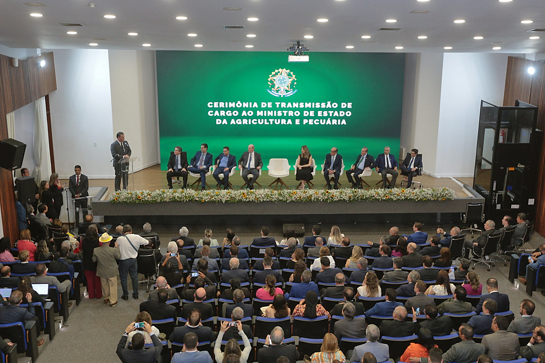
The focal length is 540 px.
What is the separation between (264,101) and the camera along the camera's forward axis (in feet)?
54.5

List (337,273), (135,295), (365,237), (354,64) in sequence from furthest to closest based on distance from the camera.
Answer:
(354,64) → (365,237) → (135,295) → (337,273)

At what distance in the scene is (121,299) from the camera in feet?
28.4

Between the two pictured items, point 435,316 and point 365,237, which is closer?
point 435,316

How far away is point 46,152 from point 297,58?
26.1 ft

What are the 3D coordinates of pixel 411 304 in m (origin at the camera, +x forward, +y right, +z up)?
(6.29, 1.63, -1.45)

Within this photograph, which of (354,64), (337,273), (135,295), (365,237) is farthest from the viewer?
(354,64)

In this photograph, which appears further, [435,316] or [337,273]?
[337,273]

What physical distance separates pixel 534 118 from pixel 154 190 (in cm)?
860

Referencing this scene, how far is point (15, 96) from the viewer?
11212 millimetres

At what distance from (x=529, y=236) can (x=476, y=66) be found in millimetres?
5455

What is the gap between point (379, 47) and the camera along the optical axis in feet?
35.0

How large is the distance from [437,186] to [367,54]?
5203 millimetres

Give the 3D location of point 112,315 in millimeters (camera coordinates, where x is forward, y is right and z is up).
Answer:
(8071, -2354, -1978)

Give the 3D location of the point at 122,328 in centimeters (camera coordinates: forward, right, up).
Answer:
(765, -209, -205)

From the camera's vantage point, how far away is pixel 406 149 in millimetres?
16080

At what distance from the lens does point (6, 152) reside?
965 centimetres

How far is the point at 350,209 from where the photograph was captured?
12.0 meters

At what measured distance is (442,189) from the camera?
39.4 ft

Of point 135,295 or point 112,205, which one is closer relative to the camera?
point 135,295

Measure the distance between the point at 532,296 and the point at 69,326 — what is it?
7167 millimetres

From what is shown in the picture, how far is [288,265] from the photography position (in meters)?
7.78

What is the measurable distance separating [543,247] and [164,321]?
242 inches
